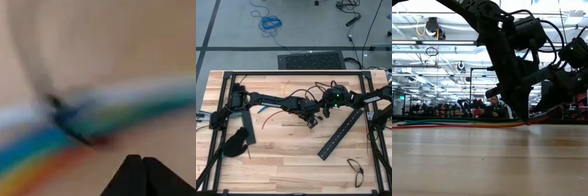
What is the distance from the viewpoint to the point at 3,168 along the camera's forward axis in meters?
0.128

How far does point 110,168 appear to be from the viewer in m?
0.129

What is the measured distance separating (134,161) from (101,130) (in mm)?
34

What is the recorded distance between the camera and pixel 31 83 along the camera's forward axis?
0.131 metres

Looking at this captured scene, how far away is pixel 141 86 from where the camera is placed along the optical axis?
0.133 m

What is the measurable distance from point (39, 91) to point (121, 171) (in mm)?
56

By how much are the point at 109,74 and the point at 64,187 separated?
0.157ft

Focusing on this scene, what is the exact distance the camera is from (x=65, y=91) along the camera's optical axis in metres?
0.131

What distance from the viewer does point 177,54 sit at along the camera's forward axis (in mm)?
134

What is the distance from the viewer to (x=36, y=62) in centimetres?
13.2

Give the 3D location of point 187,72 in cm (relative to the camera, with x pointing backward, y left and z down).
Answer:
(-13.4, -3.7, -1.0)

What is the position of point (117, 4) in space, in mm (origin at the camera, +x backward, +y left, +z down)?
(-136, -8, -38)

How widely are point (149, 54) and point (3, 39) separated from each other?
0.192 ft

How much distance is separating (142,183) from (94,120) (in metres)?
0.052

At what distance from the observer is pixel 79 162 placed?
129mm

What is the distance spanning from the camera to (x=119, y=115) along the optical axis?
0.131 metres

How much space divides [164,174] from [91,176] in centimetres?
4.7

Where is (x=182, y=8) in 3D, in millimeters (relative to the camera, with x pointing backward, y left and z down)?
(-136, -35, -37)
